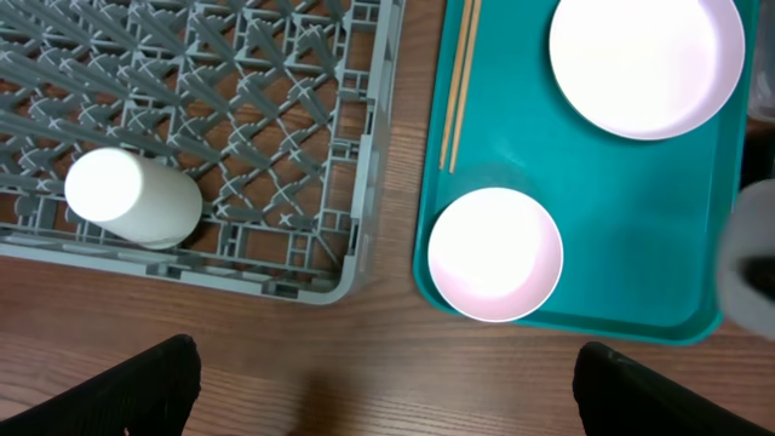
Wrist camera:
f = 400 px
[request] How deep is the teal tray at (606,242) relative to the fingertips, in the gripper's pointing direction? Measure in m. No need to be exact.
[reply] 0.27 m more.
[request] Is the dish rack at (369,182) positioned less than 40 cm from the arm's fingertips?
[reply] yes
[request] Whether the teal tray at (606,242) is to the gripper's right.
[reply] yes
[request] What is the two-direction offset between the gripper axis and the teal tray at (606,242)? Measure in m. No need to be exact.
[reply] It's 0.22 m to the right and 0.12 m down.
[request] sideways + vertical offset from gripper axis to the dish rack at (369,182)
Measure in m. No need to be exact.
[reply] The sideways and vertical offset from the gripper's axis to the dish rack at (369,182) is 0.02 m to the left and 0.05 m down.
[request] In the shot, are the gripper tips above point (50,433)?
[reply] Yes.
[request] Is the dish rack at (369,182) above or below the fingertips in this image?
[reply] In the image, the dish rack at (369,182) is above the fingertips.
